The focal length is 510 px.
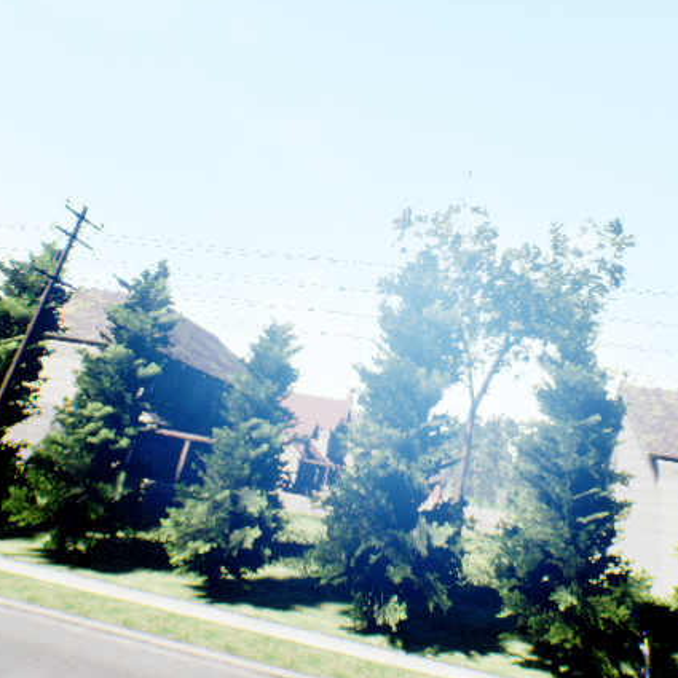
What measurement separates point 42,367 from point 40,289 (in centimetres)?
346

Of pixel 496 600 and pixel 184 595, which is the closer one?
pixel 184 595

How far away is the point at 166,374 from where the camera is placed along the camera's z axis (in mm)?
29855

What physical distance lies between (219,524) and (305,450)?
39.6 meters

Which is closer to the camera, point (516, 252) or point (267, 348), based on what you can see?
point (267, 348)

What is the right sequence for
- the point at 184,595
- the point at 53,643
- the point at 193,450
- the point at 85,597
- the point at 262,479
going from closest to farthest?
the point at 53,643 < the point at 85,597 < the point at 184,595 < the point at 262,479 < the point at 193,450

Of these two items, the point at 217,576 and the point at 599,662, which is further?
the point at 217,576

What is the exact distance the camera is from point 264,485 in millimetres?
19185

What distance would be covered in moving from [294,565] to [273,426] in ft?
22.9

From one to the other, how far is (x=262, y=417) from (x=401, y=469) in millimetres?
5497

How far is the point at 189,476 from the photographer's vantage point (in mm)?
34104

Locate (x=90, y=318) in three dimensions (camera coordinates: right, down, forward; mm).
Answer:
(-14563, -1428, 32379)

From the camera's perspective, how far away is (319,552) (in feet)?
55.0

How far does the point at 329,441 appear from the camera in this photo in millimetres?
64250

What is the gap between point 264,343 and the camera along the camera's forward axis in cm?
1871

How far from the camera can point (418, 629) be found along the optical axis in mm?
17568

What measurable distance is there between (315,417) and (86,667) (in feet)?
181

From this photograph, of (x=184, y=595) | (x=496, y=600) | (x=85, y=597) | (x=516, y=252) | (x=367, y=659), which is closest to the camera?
(x=367, y=659)

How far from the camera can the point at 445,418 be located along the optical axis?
1679 centimetres

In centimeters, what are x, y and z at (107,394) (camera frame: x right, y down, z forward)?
(-826, 189, 2010)

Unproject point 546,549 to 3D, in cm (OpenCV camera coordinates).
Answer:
(622, 618, 1544)

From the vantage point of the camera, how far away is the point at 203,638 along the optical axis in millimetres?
13612

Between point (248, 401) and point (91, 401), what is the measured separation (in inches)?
230
